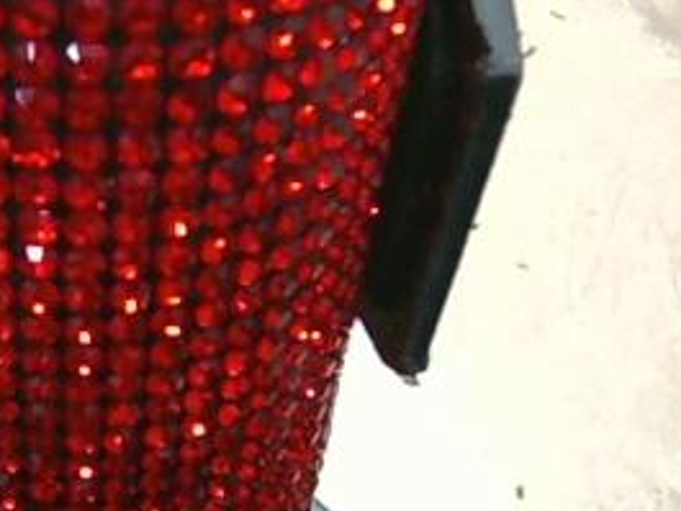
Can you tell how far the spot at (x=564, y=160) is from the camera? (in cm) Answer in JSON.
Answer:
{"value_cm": 47.4}
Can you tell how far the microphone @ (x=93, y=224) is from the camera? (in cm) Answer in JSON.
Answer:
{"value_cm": 5.9}
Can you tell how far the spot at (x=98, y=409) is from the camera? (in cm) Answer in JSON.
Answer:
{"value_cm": 6.6}
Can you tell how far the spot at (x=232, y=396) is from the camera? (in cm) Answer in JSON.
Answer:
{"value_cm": 7.0}
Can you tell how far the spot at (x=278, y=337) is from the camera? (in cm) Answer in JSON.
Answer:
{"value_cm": 7.0}
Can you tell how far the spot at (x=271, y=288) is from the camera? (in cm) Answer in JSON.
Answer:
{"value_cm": 6.7}
